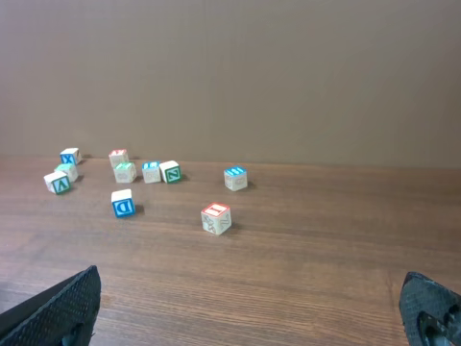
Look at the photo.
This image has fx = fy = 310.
[request] From the wrist camera's view, if the gripper slides left, is it moving toward or away from the pale cube at column 216, row 212?
[reply] toward
[request] Would pushing the pale cube at column 216, row 212 toward the gripper mean moving it rightward in the camera's view?
[reply] yes
[request] Which side edge of the image, left or right, would the blue-faced cube at column 124, row 208 reach if pushed sideways along the longest route out?
[reply] right
[request] If this photo were printed on thin paper and viewed from the printed side, on which side would the blue-faced cube at column 124, row 208 be: left or right?
[reply] left
